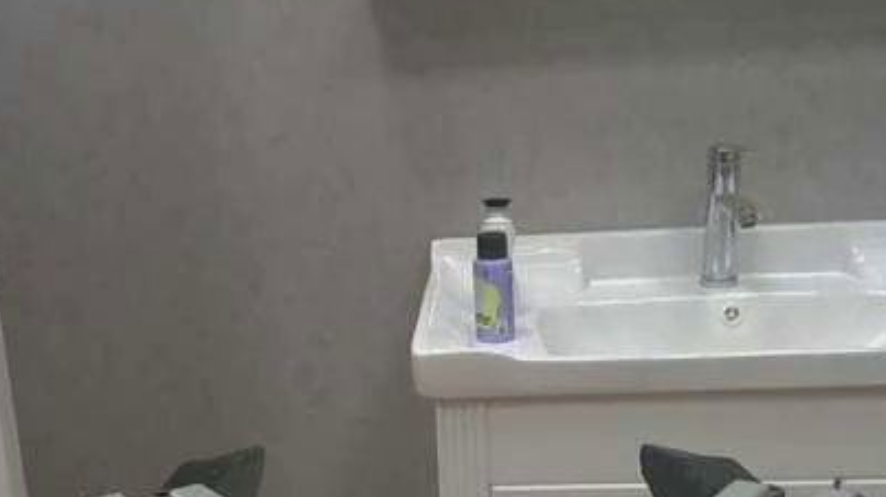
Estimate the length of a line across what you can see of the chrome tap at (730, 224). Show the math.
True size ≈ 19.1 cm
Endpoints: (726, 286), (736, 145)
Apparent size = sqrt((736 - 726)^2 + (286 - 145)^2) = 141 px
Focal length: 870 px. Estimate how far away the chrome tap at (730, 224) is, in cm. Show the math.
Depth = focal length * true size / apparent size = 870 * 19.1 / 141 = 117.9 cm
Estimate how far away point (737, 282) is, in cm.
117.6
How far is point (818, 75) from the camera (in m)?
1.186
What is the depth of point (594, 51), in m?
1.201
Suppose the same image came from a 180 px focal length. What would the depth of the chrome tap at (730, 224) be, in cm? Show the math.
Depth = focal length * true size / apparent size = 180 * 19.1 / 141 = 24.4 cm
